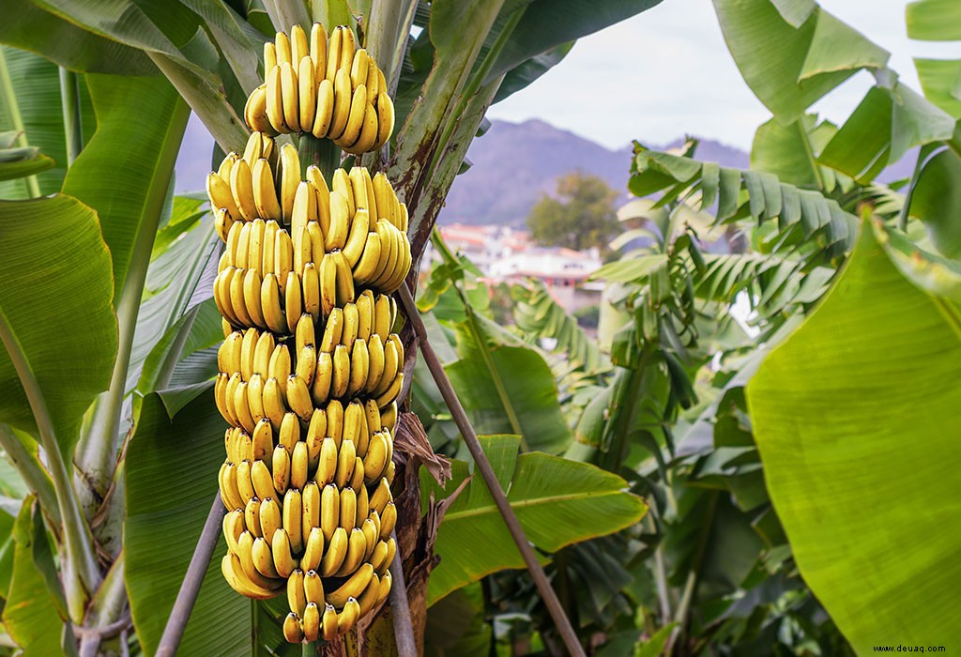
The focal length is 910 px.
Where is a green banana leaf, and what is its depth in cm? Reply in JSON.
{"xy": [536, 506], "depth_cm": 285.1}
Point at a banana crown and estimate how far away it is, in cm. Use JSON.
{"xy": [308, 340], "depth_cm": 165.3}
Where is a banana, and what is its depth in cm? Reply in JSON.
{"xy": [288, 179], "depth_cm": 170.2}
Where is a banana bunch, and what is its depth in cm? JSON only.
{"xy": [323, 90], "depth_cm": 169.4}
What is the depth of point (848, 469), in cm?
158.8
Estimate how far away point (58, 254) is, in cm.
208.4
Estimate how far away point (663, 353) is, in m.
3.733
